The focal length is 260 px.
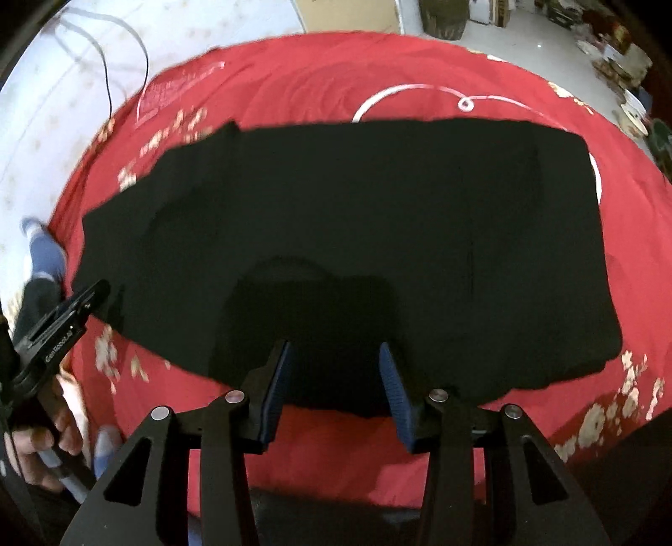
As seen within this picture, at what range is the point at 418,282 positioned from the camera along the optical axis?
0.442 ft

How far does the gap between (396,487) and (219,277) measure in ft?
0.599

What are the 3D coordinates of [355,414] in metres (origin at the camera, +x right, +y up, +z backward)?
(0.012, -0.076, -0.134)

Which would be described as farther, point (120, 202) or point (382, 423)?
point (120, 202)

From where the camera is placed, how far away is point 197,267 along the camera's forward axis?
7.13 inches

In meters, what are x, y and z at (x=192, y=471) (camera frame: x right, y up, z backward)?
(-0.117, -0.156, -0.147)

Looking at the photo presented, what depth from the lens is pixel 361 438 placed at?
129 millimetres

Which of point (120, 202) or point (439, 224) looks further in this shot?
point (120, 202)

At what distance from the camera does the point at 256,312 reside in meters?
0.159

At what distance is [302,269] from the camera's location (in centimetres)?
15.6

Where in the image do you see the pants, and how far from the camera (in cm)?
(336,234), 15.5 cm

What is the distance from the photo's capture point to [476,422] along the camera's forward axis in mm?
65

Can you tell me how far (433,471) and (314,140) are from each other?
0.680 ft

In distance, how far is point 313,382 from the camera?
5.58 inches

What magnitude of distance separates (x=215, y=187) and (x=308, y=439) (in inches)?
8.22

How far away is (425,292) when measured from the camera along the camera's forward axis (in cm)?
13.3

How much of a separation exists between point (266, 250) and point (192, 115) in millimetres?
275

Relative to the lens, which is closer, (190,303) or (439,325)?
(439,325)
